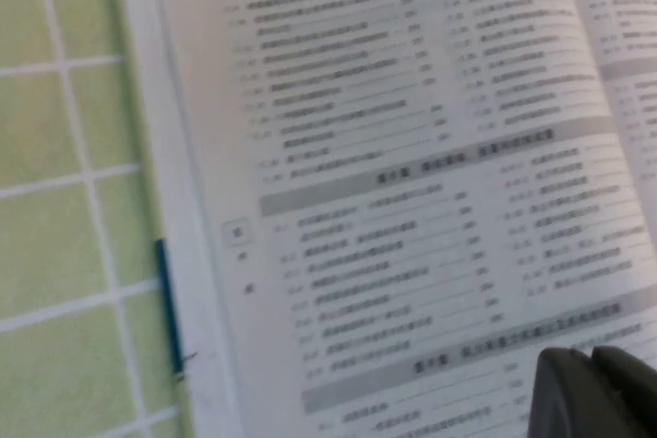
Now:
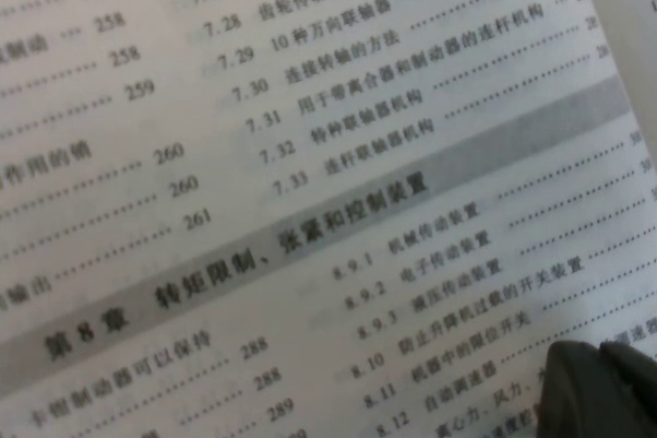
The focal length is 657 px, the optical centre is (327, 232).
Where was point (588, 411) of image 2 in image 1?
on the gripper
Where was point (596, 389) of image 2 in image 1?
on the gripper
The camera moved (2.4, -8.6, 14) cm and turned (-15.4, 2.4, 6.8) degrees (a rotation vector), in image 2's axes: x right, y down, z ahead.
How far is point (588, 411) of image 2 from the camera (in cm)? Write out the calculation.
Match in image 1: it moves with the camera, so can't triangulate
Depth by eye ≈ 8.8 cm
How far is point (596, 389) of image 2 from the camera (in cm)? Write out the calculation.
Match in image 1: it moves with the camera, so can't triangulate
Depth by eye ≈ 9.4 cm
